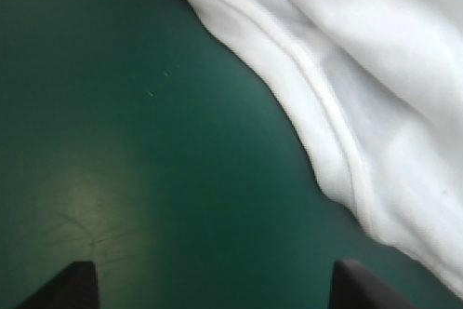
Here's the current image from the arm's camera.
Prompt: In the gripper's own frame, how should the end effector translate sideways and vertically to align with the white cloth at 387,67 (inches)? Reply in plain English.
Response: To center the white cloth at 387,67 on the tool axis, the gripper moves 3.1 inches to the right and 1.7 inches up.

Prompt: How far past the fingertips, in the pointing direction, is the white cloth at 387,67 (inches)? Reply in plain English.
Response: Only counting the approach direction, the white cloth at 387,67 is forward of the fingertip plane by 4.4 inches.

